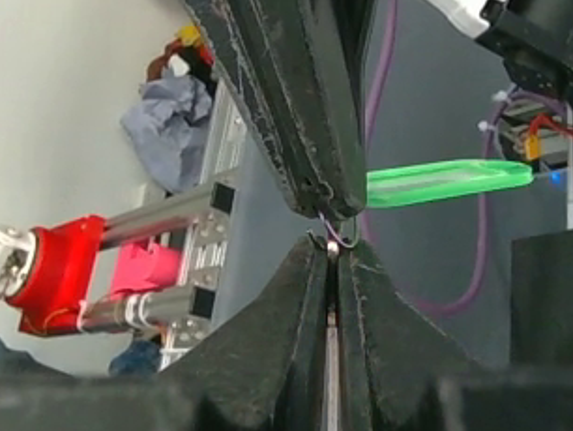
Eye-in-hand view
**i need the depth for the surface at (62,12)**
250.6 centimeters

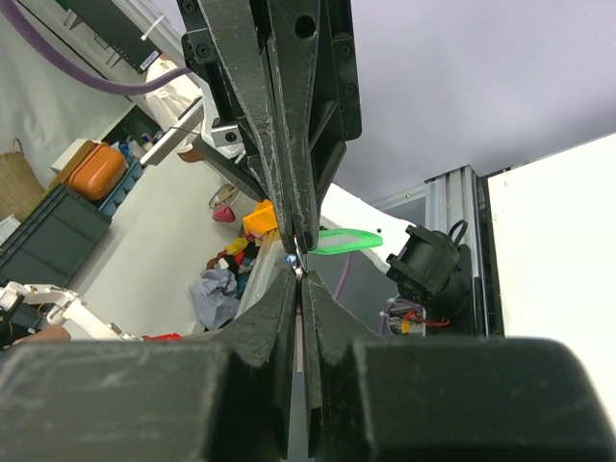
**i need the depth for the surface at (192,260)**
263.4 centimeters

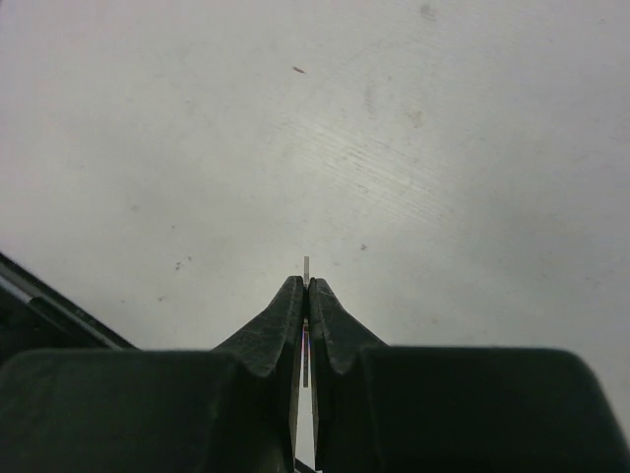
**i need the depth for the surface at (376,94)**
36.0 centimeters

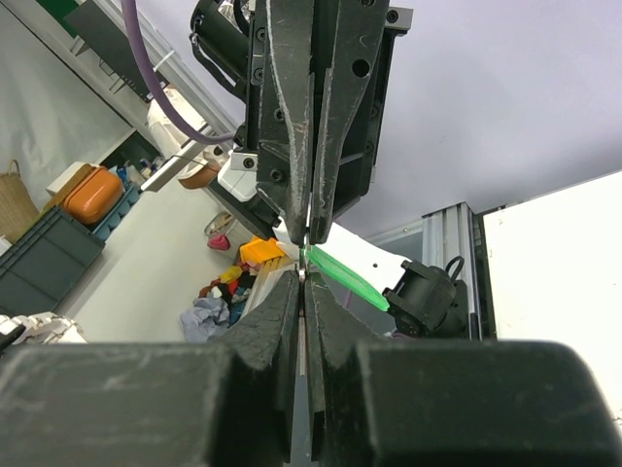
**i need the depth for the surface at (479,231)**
68.5 centimeters

